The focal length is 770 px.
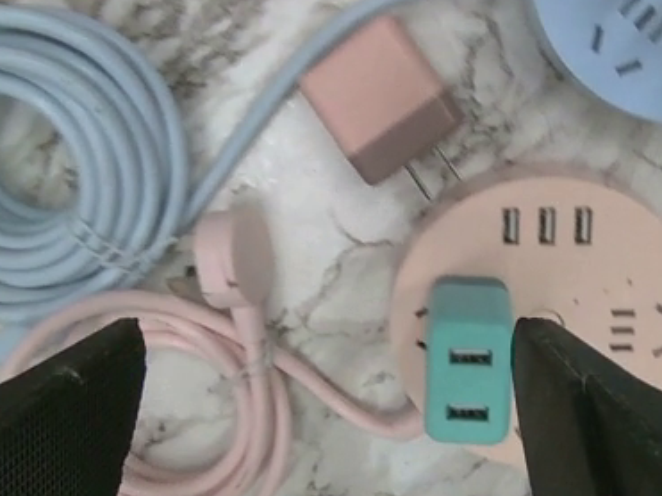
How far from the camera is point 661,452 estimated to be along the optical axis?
3.23 inches

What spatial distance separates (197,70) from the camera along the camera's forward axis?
292 millimetres

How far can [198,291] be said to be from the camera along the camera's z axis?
11.83 inches

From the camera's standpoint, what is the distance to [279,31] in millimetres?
283

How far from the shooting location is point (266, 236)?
0.30 metres

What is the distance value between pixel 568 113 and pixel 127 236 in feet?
0.54

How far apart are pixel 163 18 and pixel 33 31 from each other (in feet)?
0.17

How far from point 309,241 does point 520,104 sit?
9.5 cm

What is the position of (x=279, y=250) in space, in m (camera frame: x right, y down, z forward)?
(-0.020, 0.001, 0.304)

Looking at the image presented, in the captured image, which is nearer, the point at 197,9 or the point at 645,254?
the point at 645,254

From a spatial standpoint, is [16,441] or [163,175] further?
[163,175]

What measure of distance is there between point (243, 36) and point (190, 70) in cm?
2.4

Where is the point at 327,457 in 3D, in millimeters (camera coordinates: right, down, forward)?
(-1, 87, 324)

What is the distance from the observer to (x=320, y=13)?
0.916 ft

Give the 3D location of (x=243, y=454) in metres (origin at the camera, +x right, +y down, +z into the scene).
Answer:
(-0.035, 0.082, 0.310)

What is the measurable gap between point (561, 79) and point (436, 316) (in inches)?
4.08

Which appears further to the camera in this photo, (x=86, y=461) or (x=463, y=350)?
(x=463, y=350)

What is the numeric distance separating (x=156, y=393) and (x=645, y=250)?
0.665 feet

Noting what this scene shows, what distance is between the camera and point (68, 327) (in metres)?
0.28

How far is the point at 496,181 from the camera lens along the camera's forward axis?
26.3 centimetres

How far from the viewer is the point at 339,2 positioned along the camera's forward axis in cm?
27.7

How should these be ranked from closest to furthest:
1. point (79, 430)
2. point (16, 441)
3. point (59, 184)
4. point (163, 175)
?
point (16, 441) → point (79, 430) → point (163, 175) → point (59, 184)

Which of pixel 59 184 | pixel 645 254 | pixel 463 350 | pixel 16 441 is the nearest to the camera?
pixel 16 441
